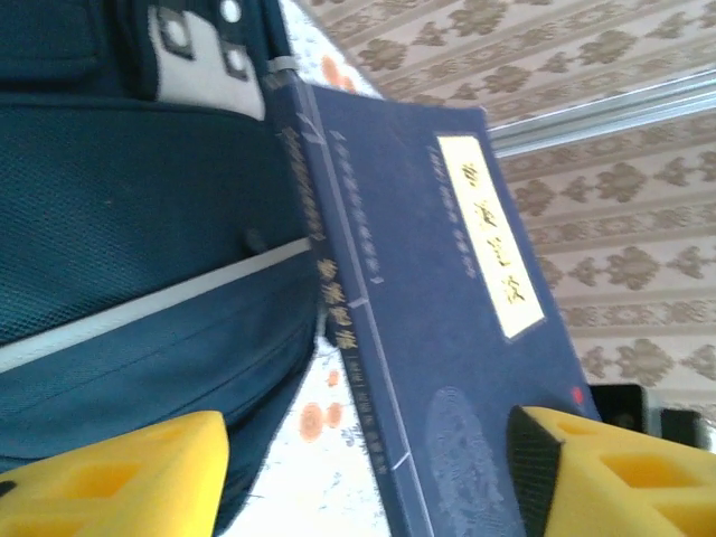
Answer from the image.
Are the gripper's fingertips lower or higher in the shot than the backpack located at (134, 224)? Lower
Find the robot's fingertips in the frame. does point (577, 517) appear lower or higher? Lower
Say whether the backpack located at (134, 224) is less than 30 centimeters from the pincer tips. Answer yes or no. Yes
